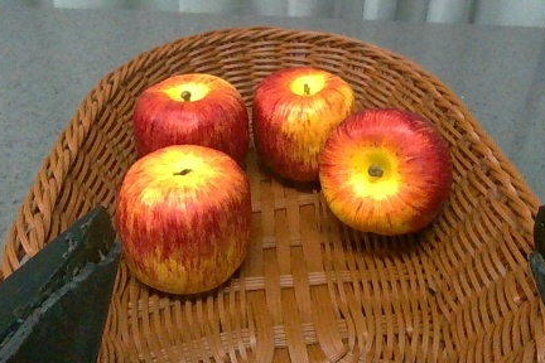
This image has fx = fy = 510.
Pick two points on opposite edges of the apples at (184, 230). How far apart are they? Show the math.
True span ≈ 7.3 cm
Opposite edges: (184, 145), (184, 294)
Span in the image = 294 - 145 = 149 px
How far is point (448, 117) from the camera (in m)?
0.32
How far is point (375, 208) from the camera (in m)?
0.26
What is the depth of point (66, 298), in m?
0.08
